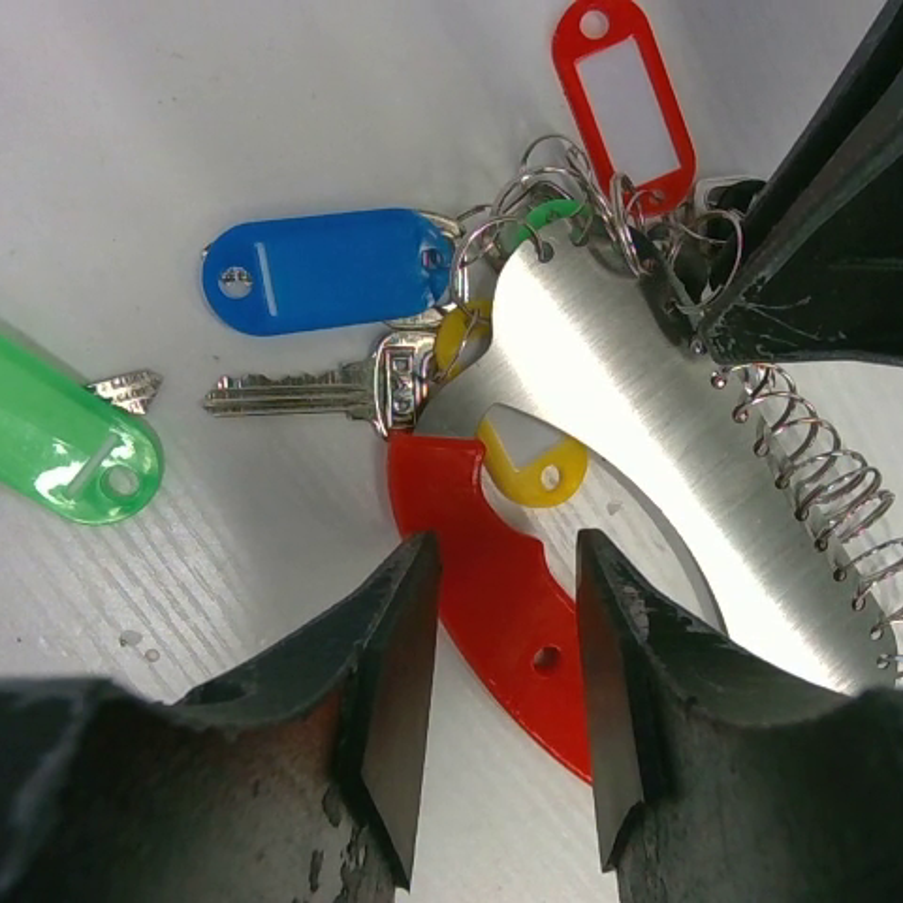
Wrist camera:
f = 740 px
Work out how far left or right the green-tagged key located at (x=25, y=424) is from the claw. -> Left by 8.3 cm
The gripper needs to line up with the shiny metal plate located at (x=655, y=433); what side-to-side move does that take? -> Right by 3.3 cm
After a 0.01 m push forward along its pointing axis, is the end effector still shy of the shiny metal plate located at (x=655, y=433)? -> Yes
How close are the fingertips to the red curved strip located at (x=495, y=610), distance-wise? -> About 1.6 cm
